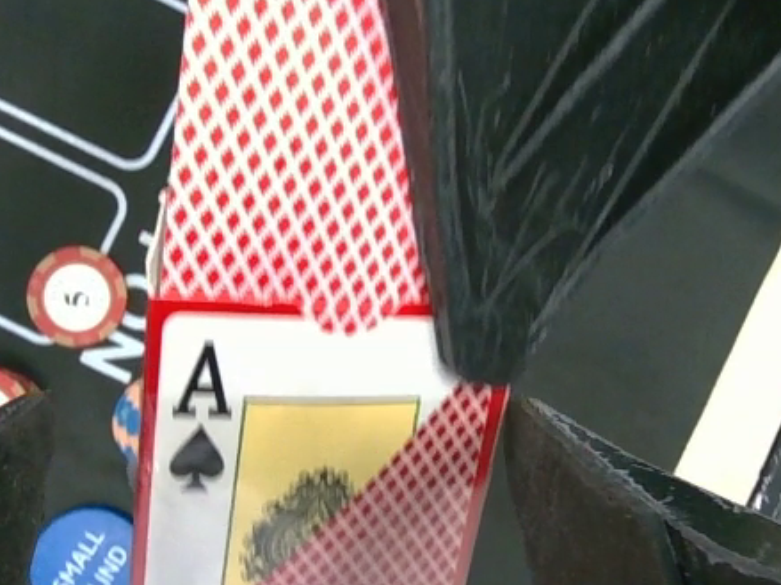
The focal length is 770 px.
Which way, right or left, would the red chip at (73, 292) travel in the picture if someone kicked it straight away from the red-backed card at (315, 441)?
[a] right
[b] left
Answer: b
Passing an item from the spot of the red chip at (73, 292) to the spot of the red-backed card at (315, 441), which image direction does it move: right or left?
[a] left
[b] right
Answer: b
